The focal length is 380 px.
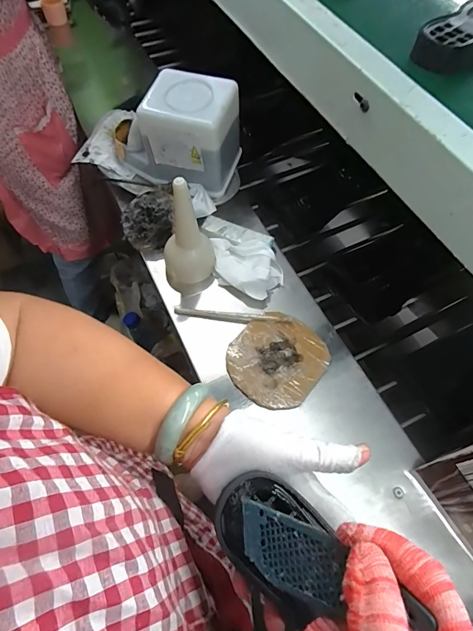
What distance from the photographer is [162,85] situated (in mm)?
681

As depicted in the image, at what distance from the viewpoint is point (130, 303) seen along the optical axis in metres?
1.116

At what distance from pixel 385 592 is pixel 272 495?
0.107 m

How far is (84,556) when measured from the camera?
187 millimetres

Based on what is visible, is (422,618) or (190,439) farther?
(190,439)

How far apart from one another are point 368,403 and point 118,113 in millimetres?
790

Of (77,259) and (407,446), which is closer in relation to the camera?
(407,446)

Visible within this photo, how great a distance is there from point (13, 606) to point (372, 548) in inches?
6.21

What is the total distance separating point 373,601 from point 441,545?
0.525 meters

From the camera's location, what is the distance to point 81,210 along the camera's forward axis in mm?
1039

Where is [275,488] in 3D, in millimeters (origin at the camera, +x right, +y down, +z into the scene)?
(27, 121, 266)

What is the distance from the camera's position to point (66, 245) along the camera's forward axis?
1068 mm

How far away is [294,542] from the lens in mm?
219

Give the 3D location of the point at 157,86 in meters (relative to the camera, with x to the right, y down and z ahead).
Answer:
(-0.140, -0.408, 0.679)

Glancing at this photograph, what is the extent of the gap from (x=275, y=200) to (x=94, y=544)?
0.739 metres

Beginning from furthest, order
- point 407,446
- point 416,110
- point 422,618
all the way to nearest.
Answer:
1. point 407,446
2. point 416,110
3. point 422,618

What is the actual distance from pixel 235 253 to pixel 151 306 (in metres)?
0.460

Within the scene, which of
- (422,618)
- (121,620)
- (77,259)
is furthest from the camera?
(77,259)

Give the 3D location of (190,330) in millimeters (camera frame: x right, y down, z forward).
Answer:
(-105, 33, 874)

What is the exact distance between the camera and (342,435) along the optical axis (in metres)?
0.597

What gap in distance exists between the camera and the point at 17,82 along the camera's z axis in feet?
2.570

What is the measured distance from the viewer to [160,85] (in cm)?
68.1

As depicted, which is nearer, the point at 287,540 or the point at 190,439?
the point at 287,540
